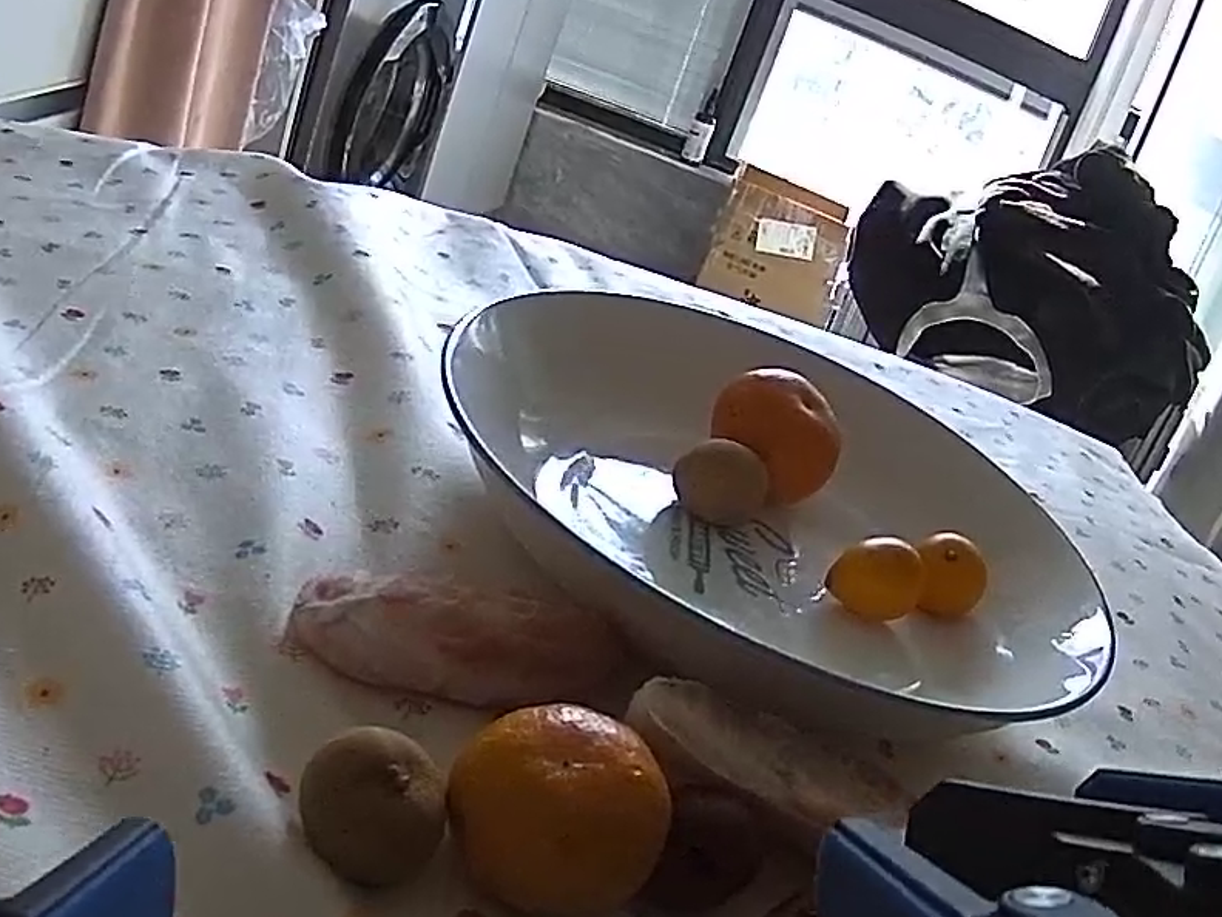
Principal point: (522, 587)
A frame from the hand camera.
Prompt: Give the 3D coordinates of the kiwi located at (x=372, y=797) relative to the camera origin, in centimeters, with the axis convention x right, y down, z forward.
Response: (-2.1, 4.0, 19.1)

